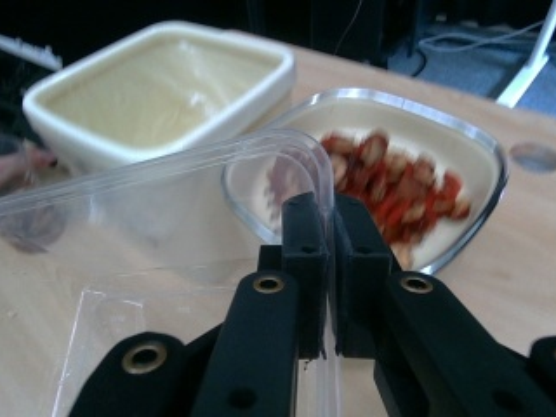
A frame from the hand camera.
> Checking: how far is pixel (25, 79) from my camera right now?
378 mm
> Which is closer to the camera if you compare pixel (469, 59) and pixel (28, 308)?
pixel (28, 308)
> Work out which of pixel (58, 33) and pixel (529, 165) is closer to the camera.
pixel (529, 165)
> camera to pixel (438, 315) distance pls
63 mm
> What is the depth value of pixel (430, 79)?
1666 mm
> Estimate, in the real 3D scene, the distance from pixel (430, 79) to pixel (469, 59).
261 mm
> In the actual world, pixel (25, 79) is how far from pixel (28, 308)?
226 mm
